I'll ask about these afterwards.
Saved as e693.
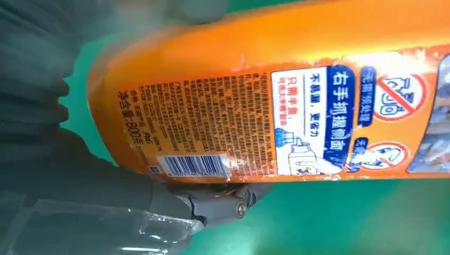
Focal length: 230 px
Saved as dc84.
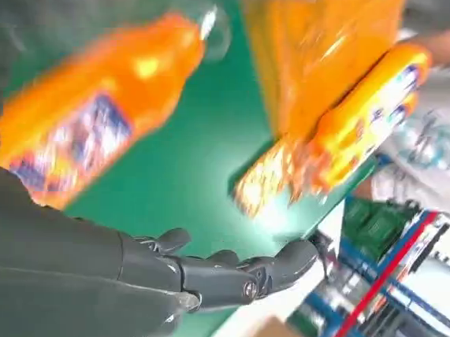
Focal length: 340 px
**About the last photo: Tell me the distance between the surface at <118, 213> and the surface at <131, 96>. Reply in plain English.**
Around 19.6 centimetres, point to point.

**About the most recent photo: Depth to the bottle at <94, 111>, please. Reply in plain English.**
Maybe 24.2 centimetres.

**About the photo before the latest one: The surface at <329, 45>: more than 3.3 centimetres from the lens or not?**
Yes.

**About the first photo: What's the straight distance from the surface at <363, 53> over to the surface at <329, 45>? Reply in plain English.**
~1.0 centimetres

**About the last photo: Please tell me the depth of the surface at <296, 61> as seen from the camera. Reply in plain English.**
Maybe 49.3 centimetres.

